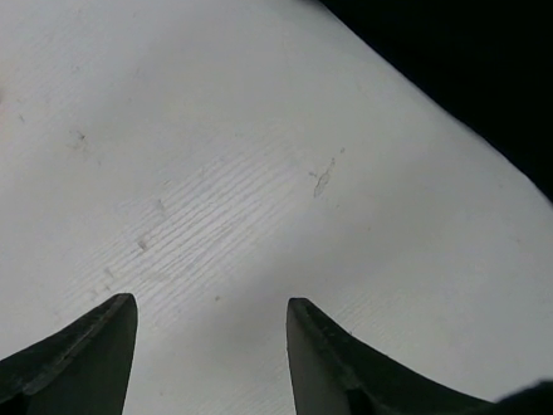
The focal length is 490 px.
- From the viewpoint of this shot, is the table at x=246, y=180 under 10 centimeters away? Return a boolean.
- false
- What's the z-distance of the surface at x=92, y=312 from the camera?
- 11.9 centimeters
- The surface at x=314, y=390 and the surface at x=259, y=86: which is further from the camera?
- the surface at x=259, y=86
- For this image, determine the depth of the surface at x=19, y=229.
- 32.2 centimeters
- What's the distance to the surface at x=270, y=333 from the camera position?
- 32.7 centimeters
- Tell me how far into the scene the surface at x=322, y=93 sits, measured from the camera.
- 34.6 centimeters
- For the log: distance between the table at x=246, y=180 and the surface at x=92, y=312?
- 22.4 centimeters
